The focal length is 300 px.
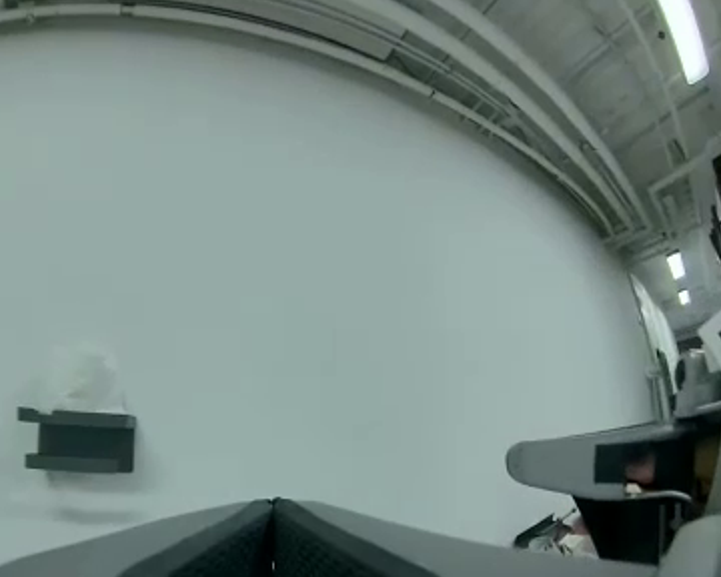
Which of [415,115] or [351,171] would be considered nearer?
[351,171]

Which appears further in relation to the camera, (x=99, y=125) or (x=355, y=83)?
(x=355, y=83)

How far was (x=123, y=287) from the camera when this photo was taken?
1.493 feet

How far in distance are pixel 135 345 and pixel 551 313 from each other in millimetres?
1540

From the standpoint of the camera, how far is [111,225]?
49.1 cm

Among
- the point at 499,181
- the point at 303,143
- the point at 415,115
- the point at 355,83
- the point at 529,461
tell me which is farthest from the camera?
the point at 499,181

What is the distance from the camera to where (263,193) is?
0.732m

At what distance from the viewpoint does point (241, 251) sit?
62.5 cm

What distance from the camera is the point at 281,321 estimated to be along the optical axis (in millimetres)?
603

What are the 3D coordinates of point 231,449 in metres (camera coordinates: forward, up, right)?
(0.440, -0.280, -0.216)

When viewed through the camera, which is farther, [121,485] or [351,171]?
[351,171]

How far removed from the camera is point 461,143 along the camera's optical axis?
5.227 feet

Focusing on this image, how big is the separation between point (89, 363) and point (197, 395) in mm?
194

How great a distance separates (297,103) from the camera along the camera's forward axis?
100.1 cm

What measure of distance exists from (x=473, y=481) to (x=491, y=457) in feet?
0.341

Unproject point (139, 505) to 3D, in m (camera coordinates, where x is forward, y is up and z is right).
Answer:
(0.314, -0.346, -0.342)

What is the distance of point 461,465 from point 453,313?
1.388 ft

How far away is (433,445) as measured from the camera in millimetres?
683

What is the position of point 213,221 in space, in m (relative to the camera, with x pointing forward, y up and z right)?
(0.622, 0.161, -0.315)

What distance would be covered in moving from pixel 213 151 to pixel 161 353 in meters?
0.550

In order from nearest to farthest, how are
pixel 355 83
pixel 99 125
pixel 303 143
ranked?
pixel 99 125 < pixel 303 143 < pixel 355 83

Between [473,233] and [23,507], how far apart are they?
1.474 m

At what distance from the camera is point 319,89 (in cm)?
112.5
